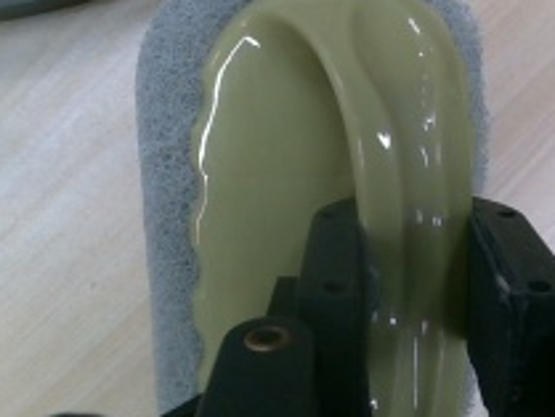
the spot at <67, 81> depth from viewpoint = 19.4 centimeters
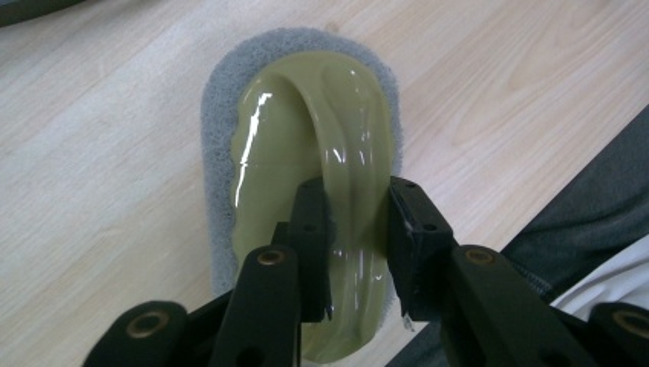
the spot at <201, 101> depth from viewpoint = 13.1 centimeters
